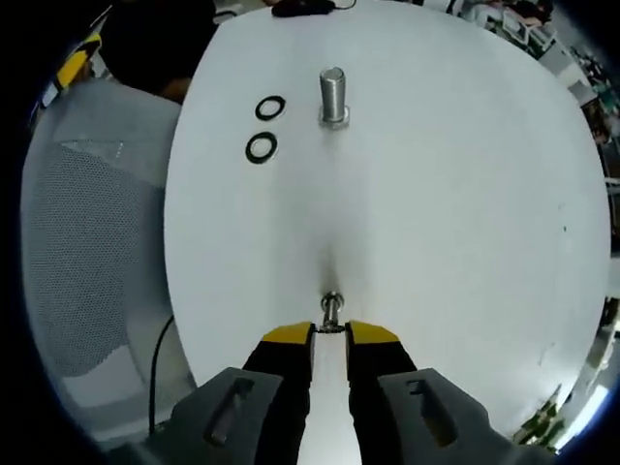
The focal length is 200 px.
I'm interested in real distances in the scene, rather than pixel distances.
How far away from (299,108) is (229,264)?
0.584 ft

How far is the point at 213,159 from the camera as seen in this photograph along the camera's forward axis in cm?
19.4

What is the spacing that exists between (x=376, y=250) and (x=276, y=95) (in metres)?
0.20

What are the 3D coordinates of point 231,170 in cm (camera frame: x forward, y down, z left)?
(19.1, -6.6, 9.3)

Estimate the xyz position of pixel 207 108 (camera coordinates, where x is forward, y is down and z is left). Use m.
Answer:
(0.199, -0.161, 0.146)

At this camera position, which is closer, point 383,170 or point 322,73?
point 322,73

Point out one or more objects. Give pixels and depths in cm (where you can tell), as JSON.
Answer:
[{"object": "small silvery washer", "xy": [331, 308], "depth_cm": 15.9}, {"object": "white table", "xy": [436, 195], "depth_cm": 17.2}, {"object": "threaded stud", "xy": [332, 94], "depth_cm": 13.4}, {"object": "grey mesh chair", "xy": [88, 242]}]

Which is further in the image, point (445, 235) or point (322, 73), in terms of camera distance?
point (445, 235)

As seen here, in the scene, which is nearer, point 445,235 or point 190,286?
point 445,235

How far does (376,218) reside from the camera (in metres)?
0.18

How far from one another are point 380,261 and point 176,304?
0.784 feet

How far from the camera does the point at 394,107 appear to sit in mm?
178

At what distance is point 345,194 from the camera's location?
18.0 centimetres

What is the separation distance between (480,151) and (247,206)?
10.48 inches

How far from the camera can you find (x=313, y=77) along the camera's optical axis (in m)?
0.19

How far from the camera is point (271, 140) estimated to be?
18.6 cm

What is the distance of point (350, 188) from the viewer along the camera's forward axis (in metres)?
0.18

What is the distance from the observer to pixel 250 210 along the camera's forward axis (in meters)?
0.19
